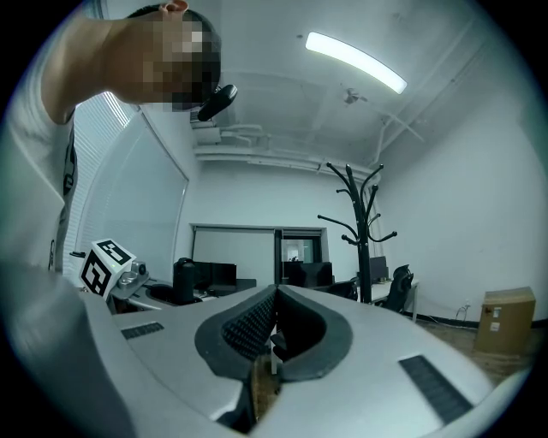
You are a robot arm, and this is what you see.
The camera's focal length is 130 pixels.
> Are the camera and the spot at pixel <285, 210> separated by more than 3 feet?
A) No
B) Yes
B
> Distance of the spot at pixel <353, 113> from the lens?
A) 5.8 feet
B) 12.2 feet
A
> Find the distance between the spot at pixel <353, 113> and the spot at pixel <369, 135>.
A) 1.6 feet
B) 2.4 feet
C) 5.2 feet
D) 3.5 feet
B
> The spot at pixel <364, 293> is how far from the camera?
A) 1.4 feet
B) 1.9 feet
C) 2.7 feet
A
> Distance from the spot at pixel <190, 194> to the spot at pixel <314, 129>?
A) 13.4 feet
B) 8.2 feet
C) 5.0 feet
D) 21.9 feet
B
